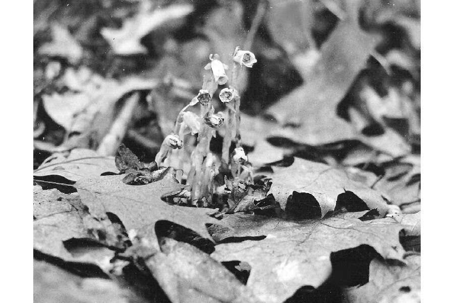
### Which of these is closer to the viewer: the indian pipe plant at (205,130) or the twig at (118,128)?
indian pipe plant

### Set the gripper width for the dried oak leaf at (329,92): how wide is it, in inches? Roughly is fine. Leave out the unit.
4

### In this image, is the twig at (118,128) narrower than 1 inch? (yes/no)
yes

### I need the length of the indian pipe plant at (205,130). Answer in inches. Roughly is fine. Leave out the unit.
4

### How far are the twig at (118,128) and the drooping flower bell at (217,69) from each other, in inches? Roughly is fine. Leave out the unit.
6

